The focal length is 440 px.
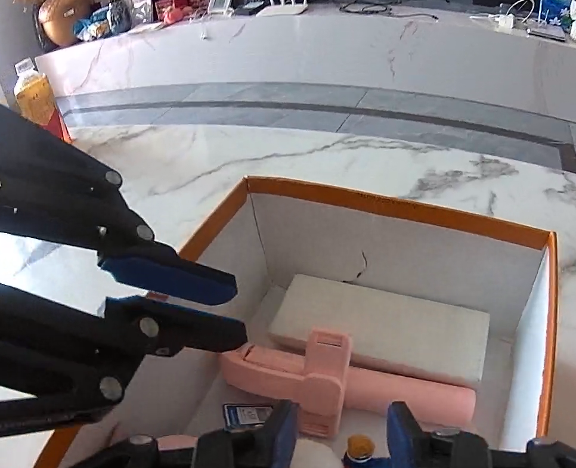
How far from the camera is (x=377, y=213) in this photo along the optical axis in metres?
0.287

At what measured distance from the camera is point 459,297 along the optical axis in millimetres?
305

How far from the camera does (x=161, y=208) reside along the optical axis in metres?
0.511

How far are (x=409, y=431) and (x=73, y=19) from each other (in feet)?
9.304

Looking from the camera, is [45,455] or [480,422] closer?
[45,455]

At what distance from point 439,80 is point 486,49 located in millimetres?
228

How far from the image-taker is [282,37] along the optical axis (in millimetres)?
1768

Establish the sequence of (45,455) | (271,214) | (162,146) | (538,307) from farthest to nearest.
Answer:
1. (162,146)
2. (271,214)
3. (538,307)
4. (45,455)

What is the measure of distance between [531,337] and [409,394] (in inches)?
3.42

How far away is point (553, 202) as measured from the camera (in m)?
0.434

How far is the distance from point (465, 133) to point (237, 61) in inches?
42.44

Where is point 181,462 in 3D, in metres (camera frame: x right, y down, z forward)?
(-0.022, 0.044, 0.078)

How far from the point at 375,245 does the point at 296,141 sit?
31.0 centimetres

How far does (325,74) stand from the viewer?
1.793 m

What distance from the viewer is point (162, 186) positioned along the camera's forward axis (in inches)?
21.74

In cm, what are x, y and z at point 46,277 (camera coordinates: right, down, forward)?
(-27.4, 3.8, 45.0)

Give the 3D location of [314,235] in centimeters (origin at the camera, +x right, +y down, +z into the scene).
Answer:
(1.9, 0.1, 32.3)

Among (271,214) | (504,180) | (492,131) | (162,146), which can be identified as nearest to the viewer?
(271,214)

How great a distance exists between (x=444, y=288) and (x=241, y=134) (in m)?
0.411

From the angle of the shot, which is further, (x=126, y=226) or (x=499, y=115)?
(x=499, y=115)

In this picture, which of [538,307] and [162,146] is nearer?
[538,307]

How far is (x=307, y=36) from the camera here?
5.638 ft

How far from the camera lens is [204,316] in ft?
0.621
